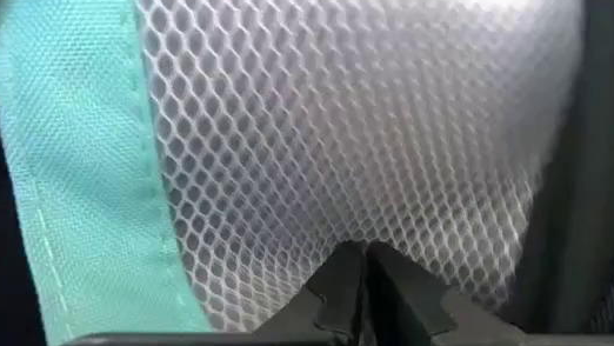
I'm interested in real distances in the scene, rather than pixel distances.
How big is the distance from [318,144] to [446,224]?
48 mm

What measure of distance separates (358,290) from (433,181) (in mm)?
52

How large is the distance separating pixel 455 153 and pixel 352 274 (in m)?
0.056

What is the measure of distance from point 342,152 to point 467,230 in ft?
0.158

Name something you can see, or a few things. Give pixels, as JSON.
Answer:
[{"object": "white mesh", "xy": [365, 233]}]

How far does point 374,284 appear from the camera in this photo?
0.289 feet

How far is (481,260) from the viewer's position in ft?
0.381

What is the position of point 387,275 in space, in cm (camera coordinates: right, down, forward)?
(1.7, 2.2, 7.9)

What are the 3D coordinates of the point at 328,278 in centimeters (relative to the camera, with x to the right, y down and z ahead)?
(0.5, 2.1, 7.6)

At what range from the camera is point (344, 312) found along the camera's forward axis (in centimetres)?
6.3

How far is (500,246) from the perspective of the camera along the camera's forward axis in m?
0.118

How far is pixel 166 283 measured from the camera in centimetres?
10.0

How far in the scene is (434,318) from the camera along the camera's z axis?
0.061 m

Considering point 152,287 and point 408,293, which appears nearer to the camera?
point 408,293

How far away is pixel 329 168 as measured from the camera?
10.4cm

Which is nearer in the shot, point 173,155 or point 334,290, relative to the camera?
point 334,290

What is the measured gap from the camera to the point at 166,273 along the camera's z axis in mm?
100
